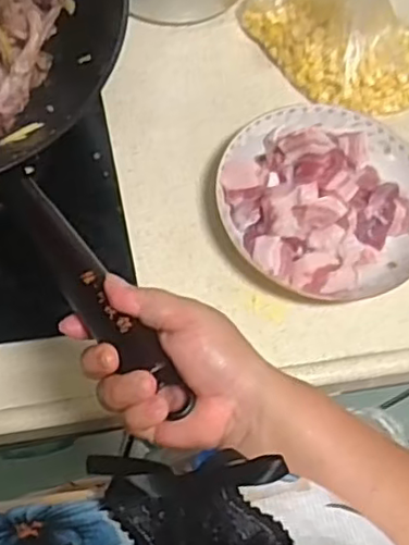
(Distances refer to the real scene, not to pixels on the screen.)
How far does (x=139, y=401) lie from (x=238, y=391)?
0.056 m

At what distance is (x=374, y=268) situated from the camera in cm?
65.0

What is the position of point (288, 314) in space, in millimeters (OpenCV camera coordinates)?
(74, 39, 622)

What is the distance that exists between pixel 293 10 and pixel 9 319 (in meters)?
0.439

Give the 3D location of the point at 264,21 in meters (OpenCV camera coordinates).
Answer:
(0.061, -0.264, 0.744)

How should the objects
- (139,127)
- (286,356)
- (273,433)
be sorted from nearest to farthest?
(273,433)
(286,356)
(139,127)

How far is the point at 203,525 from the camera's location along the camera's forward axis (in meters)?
0.281

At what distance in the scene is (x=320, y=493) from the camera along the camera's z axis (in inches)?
12.34

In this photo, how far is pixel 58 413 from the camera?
0.541 metres

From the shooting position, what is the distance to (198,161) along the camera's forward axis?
0.687m

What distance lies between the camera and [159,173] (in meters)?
0.671

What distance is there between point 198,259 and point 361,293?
0.151 metres

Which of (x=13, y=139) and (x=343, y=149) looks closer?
(x=13, y=139)

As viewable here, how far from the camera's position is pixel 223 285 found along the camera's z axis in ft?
2.062

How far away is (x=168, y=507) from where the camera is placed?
290 millimetres

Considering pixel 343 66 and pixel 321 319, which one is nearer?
pixel 321 319

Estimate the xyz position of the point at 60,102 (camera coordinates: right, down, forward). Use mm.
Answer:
(-123, -144, 573)

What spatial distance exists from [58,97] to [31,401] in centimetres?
26.0

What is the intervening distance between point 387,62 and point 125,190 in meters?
0.300

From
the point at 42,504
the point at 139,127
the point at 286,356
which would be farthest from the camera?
the point at 139,127

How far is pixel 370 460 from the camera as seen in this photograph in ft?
1.258

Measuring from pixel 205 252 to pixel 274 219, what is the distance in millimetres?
70

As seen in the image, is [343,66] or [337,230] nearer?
[337,230]
